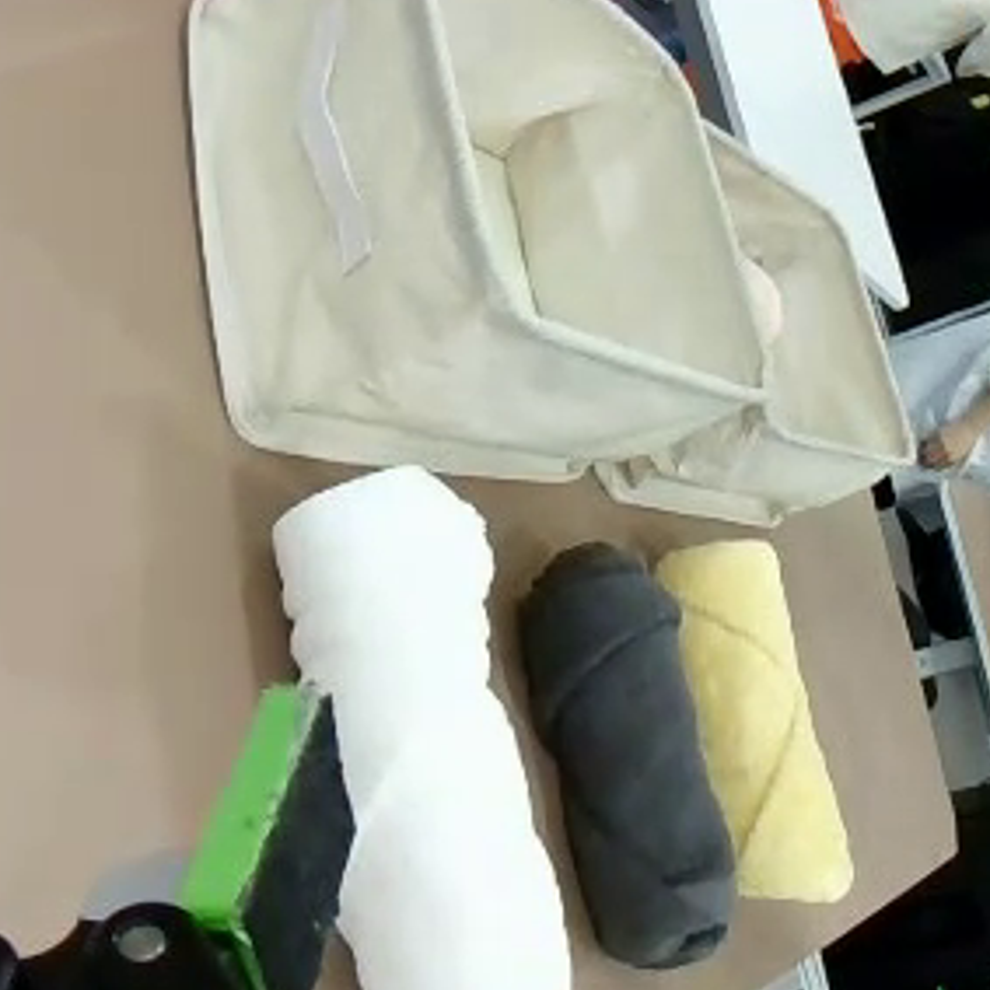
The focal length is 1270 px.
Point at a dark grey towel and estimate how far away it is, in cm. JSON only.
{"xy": [613, 704], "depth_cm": 58.7}
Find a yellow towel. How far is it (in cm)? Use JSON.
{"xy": [736, 638], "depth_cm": 73.3}
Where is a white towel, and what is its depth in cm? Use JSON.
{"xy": [449, 900], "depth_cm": 41.4}
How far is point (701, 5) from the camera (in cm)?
145.2
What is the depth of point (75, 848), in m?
0.35
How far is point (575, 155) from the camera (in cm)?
75.3
